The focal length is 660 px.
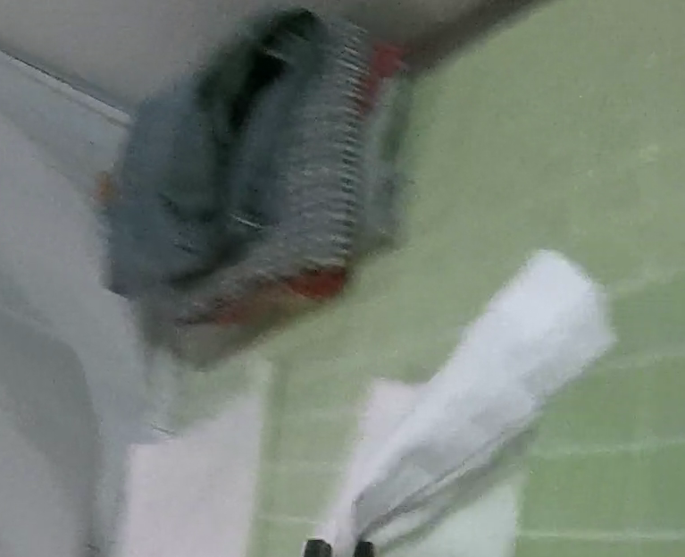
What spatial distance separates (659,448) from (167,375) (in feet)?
2.266

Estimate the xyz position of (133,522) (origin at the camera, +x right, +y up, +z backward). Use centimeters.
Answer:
(-24.9, -28.1, -72.0)

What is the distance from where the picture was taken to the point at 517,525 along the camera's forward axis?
0.916 feet

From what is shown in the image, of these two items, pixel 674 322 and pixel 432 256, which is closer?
pixel 674 322

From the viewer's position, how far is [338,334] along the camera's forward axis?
508mm

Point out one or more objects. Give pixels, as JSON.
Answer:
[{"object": "green mat", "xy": [597, 270]}, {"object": "white garment", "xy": [489, 377]}]

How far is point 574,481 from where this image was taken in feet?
0.877

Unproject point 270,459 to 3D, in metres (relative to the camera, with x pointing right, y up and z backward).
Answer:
(-0.057, -0.141, -0.508)

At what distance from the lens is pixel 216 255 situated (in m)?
0.546

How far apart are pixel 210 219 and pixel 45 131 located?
40.9 centimetres

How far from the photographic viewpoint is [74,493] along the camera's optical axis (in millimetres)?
740

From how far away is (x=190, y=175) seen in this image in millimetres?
525

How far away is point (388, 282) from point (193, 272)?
18.3 centimetres

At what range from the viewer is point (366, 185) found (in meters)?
0.551

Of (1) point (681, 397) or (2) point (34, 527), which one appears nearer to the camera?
(1) point (681, 397)

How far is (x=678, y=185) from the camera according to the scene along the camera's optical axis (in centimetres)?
29.2

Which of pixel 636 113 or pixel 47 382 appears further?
pixel 47 382

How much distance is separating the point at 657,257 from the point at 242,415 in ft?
1.336
